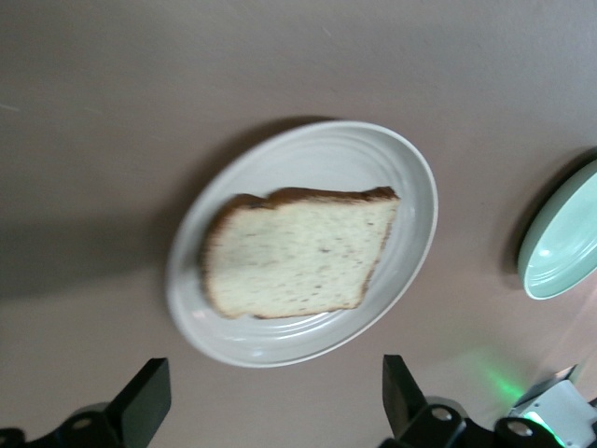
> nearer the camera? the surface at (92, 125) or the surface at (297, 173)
The nearer one is the surface at (92, 125).
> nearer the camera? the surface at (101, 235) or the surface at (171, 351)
The nearer one is the surface at (101, 235).
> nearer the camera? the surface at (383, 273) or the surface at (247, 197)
The nearer one is the surface at (247, 197).
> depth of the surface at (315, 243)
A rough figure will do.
10 inches, roughly.
